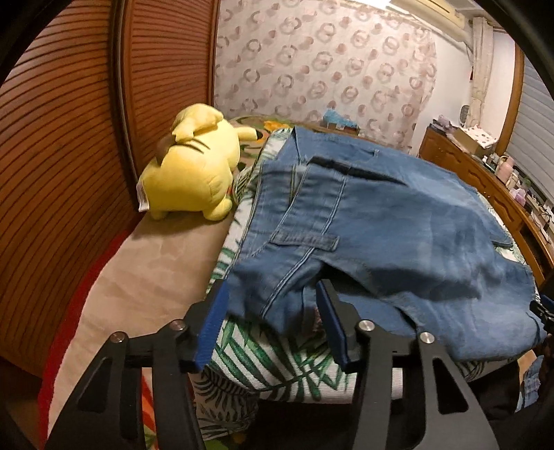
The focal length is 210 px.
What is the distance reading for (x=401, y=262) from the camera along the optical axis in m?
0.143

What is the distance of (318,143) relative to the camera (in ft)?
1.180

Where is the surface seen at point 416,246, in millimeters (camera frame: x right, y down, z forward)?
(125, 11, 155)

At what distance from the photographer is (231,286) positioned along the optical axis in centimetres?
14.2

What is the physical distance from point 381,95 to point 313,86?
661mm

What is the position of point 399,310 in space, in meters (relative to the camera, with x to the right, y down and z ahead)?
(0.094, 0.057, 0.130)

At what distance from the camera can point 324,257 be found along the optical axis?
0.151 meters

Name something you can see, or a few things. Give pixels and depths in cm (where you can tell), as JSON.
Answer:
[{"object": "yellow plush toy", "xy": [194, 170], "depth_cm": 41.0}, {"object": "wooden slatted wardrobe", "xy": [62, 145]}, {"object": "leaf-print cloth", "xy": [277, 367], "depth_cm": 11.6}]

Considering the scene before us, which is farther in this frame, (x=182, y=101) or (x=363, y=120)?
(x=363, y=120)

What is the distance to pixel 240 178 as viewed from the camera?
0.579 metres

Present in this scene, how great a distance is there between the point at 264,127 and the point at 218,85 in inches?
42.19

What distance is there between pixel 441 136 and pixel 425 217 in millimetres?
2154

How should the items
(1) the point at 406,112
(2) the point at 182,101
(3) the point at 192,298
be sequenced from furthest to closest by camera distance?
(1) the point at 406,112 → (2) the point at 182,101 → (3) the point at 192,298

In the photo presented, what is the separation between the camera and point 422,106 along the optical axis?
146.4 centimetres

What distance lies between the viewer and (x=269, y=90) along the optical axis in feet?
5.497

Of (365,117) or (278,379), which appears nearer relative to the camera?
(278,379)

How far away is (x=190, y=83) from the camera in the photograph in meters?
0.727

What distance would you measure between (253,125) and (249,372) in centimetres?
123.3
